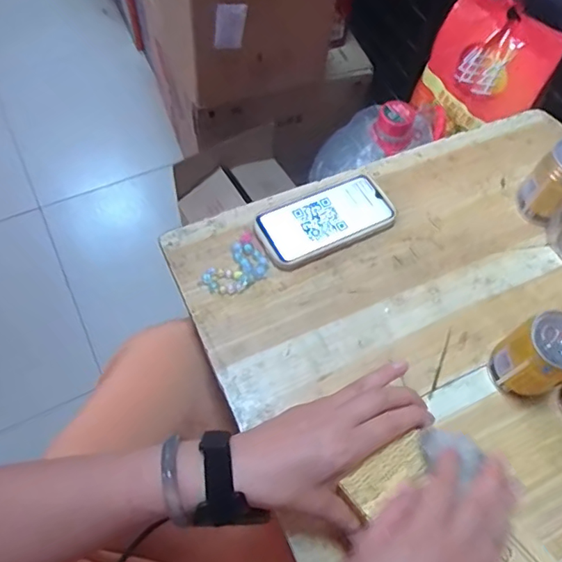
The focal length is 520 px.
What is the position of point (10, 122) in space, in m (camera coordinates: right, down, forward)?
(-0.815, -0.479, 1.581)

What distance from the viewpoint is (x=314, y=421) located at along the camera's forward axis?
410mm

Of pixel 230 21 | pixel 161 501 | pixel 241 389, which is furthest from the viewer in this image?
pixel 230 21

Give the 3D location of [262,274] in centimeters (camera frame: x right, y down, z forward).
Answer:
(-2.1, -0.7, 59.1)

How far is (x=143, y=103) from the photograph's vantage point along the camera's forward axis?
1.729 metres

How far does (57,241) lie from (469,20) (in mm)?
995

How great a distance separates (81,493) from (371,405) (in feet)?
0.738

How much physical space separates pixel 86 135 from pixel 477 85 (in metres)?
1.319

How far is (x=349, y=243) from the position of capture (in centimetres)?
62.2

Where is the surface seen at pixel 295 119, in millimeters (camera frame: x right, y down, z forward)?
(32, -350, 1134)

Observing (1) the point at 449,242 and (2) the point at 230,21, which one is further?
(2) the point at 230,21

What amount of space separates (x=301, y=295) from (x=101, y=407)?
263 mm

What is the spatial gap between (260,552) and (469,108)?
31.06 inches

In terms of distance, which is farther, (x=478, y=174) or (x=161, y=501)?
(x=478, y=174)

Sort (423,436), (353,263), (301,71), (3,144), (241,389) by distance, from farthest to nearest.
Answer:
(3,144), (301,71), (353,263), (241,389), (423,436)

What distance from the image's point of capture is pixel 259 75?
3.248ft

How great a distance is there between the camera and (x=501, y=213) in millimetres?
665

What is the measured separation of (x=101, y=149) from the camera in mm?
1809

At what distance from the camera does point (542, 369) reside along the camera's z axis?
19.31 inches

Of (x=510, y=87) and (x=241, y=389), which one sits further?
(x=510, y=87)

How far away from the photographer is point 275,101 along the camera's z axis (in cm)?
107.0

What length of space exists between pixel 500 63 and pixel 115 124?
4.260ft

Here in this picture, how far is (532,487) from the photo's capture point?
508mm
